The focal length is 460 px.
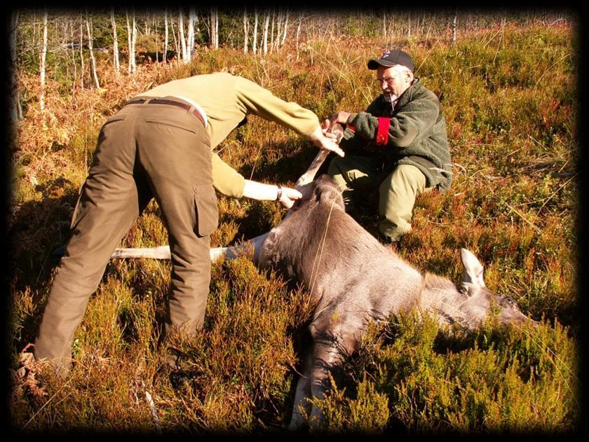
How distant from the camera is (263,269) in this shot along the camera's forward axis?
459 cm

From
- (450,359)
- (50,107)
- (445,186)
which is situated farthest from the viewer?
(50,107)

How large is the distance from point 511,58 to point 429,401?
6.82 meters

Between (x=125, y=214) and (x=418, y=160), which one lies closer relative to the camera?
(x=125, y=214)

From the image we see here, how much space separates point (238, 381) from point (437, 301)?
1.80 metres

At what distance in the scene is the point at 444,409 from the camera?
109 inches

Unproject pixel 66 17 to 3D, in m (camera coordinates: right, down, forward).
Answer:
(-10.44, -9.33, 21.22)

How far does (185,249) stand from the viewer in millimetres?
3514

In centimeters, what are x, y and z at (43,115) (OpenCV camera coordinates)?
(-352, -148, 649)

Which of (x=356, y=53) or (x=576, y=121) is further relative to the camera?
(x=356, y=53)

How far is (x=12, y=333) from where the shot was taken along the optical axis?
378 centimetres

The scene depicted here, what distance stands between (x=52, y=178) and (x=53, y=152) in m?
0.70

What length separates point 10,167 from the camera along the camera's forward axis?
18.5 ft

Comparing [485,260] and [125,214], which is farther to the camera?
[485,260]

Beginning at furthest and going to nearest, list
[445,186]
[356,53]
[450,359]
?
[356,53]
[445,186]
[450,359]

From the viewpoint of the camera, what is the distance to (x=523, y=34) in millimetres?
8719

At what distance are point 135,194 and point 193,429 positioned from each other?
176 cm

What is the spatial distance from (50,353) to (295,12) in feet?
62.0

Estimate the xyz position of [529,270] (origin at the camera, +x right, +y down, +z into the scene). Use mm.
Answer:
(2291, 486, 4516)

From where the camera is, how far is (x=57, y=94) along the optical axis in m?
8.25

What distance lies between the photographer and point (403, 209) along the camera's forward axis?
194 inches

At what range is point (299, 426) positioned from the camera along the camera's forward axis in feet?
10.1

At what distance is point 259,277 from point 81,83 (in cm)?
911
